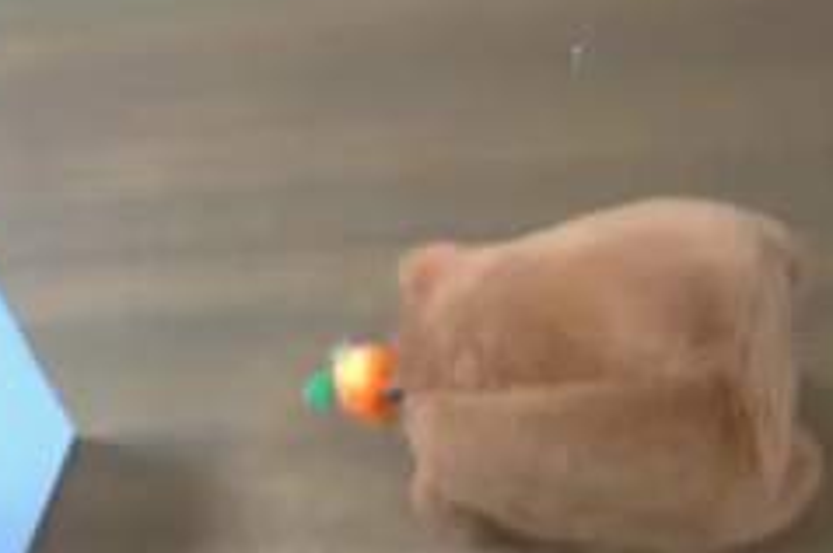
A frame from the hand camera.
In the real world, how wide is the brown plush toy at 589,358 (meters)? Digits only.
0.074

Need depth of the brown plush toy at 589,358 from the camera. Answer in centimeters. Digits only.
24.2

